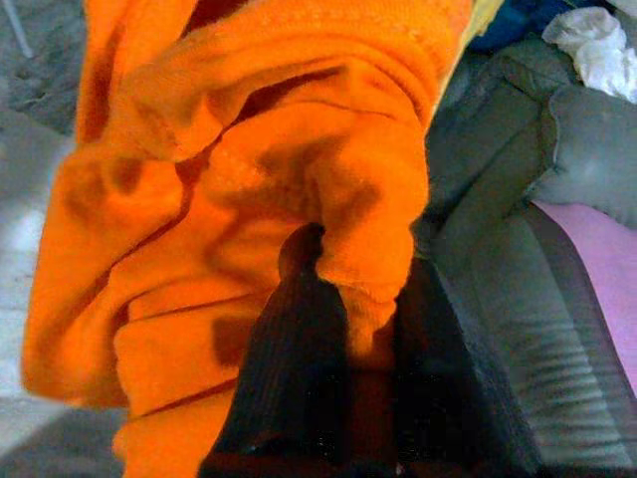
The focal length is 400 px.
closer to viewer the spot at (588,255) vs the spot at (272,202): The spot at (272,202)
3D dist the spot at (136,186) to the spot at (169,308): 33 mm
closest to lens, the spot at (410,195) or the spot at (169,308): The spot at (410,195)
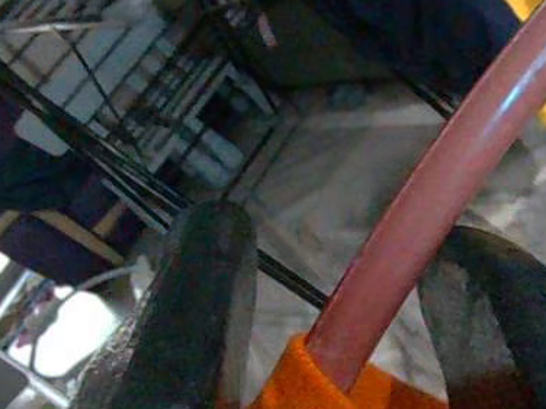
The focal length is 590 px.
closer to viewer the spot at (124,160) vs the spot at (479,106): The spot at (479,106)
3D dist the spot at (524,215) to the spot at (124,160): 789 mm
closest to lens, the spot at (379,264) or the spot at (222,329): The spot at (222,329)
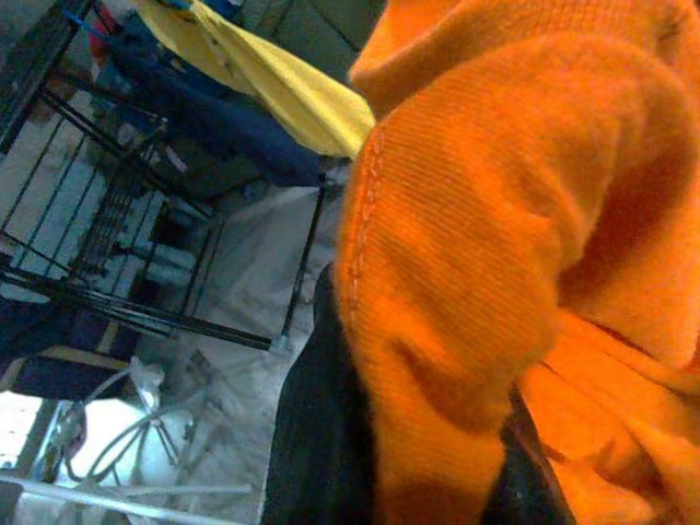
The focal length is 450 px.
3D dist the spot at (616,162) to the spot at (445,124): 29 mm
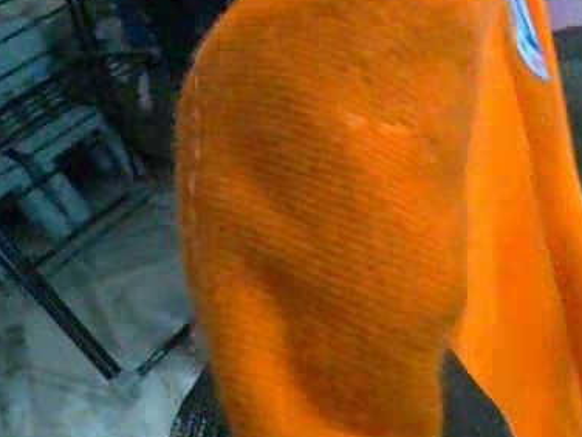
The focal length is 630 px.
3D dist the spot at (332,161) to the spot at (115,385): 1243 mm
